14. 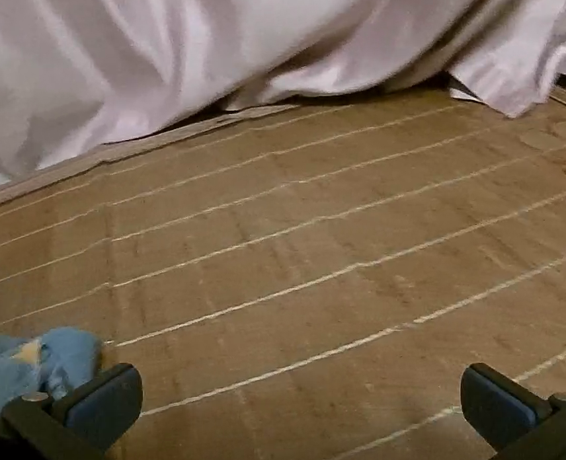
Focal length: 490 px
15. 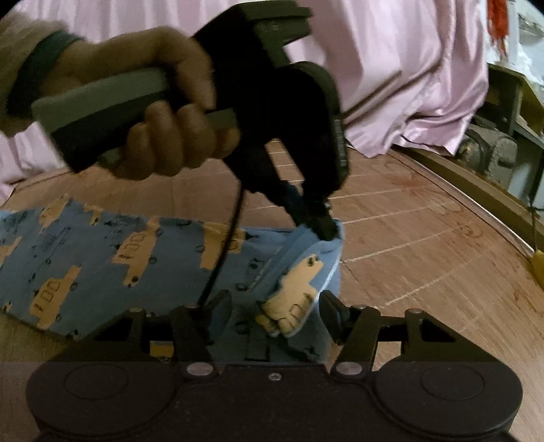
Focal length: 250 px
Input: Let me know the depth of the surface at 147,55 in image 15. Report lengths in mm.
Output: 93 millimetres
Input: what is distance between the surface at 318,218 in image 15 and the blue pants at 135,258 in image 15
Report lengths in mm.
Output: 170 millimetres
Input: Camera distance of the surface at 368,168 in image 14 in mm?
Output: 415 millimetres
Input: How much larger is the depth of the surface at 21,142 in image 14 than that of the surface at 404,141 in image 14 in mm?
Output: 74 millimetres
